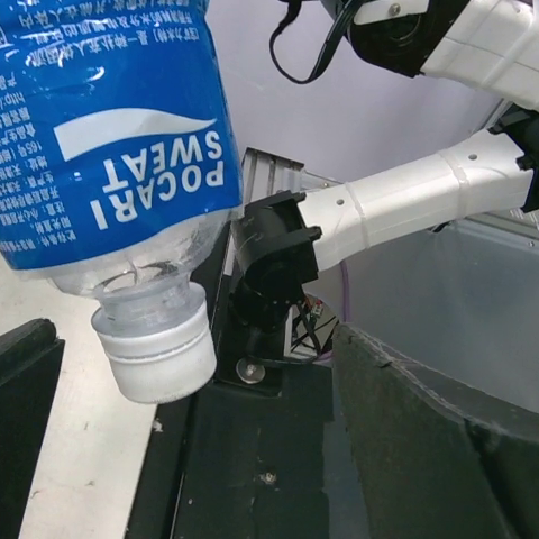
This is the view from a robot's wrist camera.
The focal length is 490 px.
1. How far should the end effector advance along its axis to be level with the blue-labelled bottle seen at (78, 83)?
1.1 centimeters
2. aligned with the blue-labelled bottle seen at (78, 83) within 3.9 centimeters? True or false?
false
